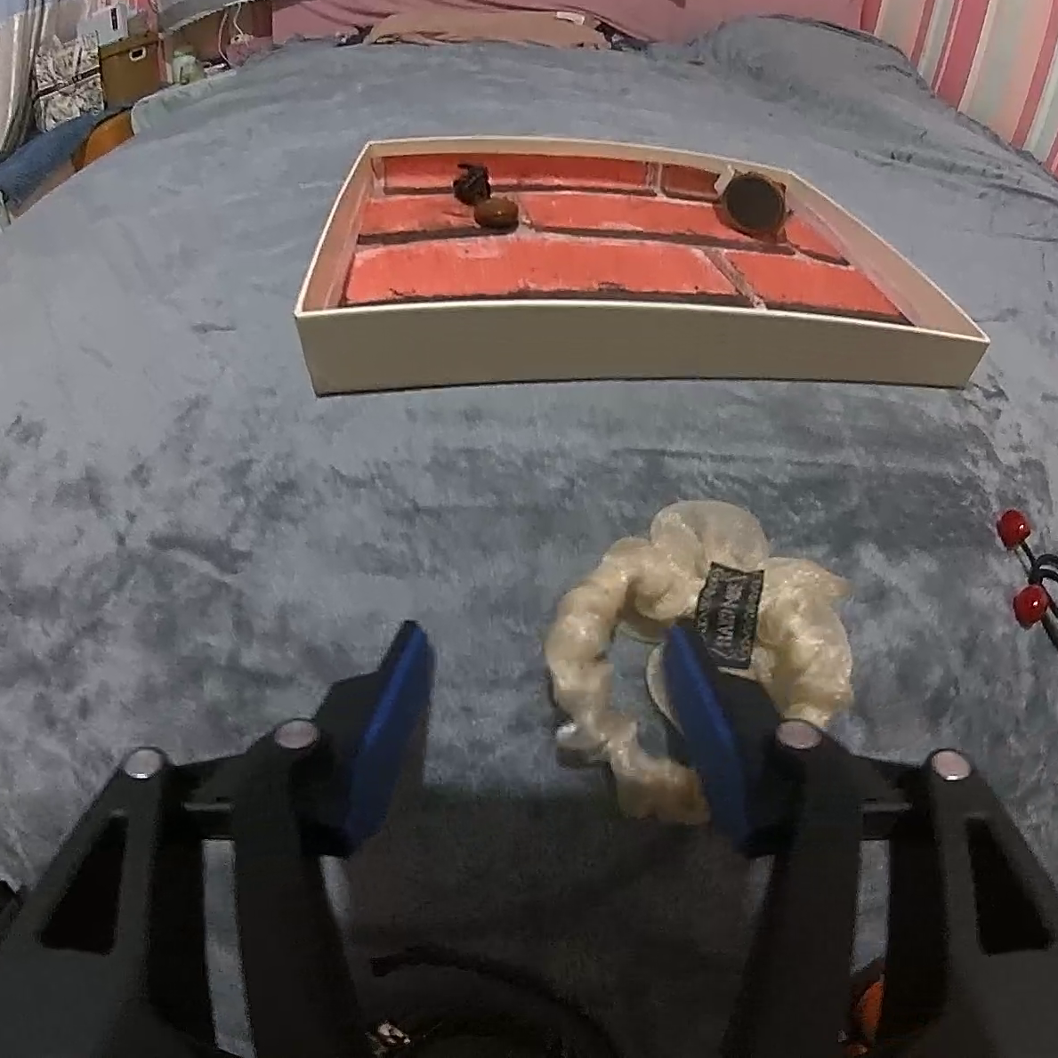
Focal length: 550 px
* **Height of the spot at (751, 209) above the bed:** 0.015 m
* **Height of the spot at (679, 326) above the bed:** 0.025 m
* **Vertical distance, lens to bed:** 0.131 m
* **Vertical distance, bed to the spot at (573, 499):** 0.000 m
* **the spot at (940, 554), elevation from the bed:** 0.000 m
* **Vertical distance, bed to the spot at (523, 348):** 0.016 m
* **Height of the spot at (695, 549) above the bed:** 0.018 m
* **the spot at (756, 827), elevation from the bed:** 0.058 m
